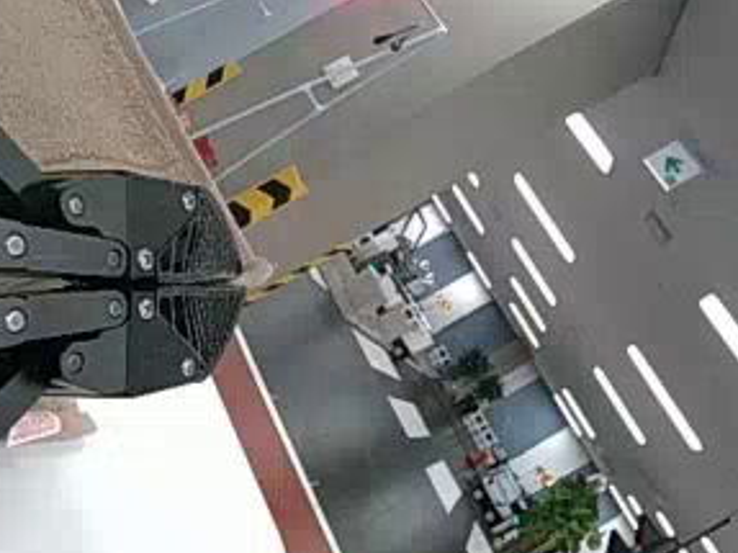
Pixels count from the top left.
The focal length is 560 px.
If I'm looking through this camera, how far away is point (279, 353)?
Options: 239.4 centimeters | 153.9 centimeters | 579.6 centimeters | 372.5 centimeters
372.5 centimeters
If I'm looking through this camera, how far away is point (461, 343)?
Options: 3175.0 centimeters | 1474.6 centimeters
1474.6 centimeters
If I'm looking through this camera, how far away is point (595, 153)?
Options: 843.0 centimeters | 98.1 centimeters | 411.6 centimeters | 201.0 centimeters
411.6 centimeters
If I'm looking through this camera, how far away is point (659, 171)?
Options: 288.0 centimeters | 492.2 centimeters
288.0 centimeters
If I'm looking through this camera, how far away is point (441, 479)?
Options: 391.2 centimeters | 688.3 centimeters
688.3 centimeters
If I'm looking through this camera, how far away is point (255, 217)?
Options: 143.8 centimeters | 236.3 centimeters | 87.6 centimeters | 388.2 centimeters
236.3 centimeters
